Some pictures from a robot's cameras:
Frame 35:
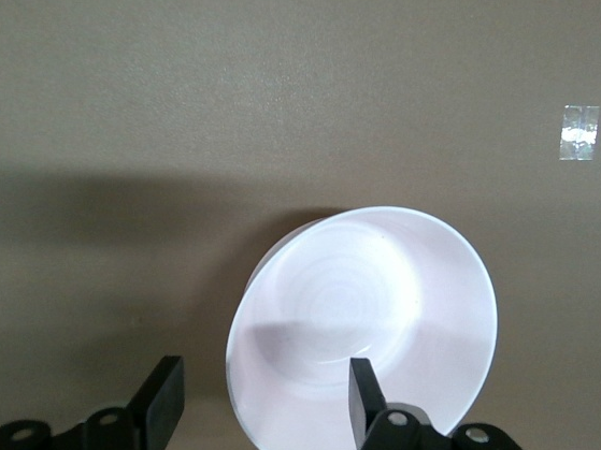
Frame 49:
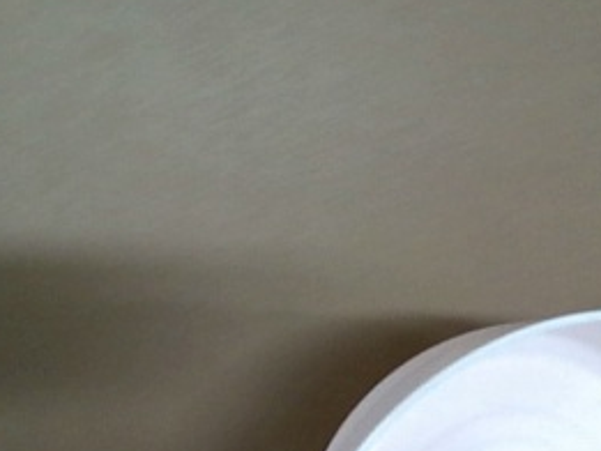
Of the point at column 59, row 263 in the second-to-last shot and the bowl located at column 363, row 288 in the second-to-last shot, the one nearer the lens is the point at column 59, row 263 in the second-to-last shot.
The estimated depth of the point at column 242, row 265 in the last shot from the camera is 0.203 m.
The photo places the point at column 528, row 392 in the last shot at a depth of 0.207 m.
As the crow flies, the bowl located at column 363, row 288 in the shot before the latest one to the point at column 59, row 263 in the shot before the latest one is 0.144 m.
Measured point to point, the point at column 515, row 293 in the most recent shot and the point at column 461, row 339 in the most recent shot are 0.033 m apart.
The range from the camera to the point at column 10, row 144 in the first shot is 0.163 m.
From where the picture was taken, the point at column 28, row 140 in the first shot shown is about 0.164 m away.
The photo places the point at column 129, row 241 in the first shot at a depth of 0.184 m.
